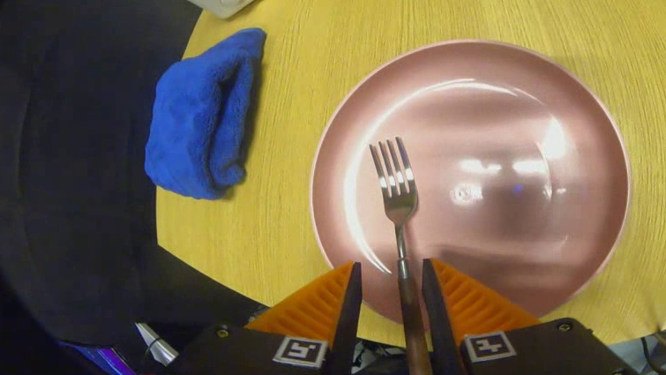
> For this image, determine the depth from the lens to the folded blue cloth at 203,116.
0.238 m.
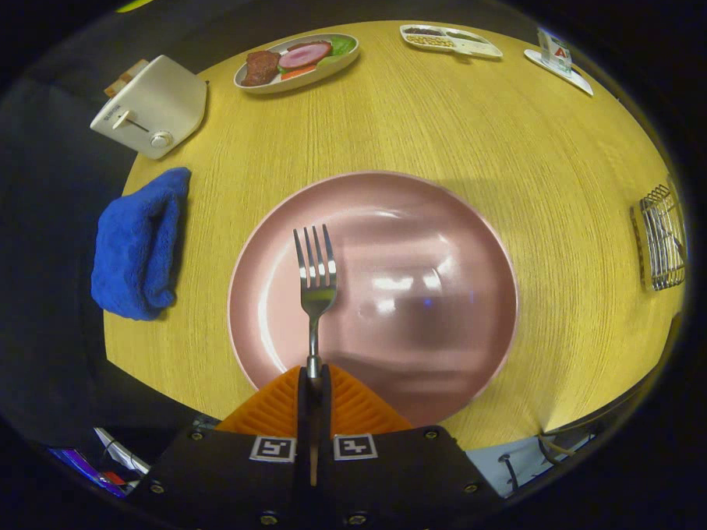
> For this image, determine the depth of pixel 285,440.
0.062 m.
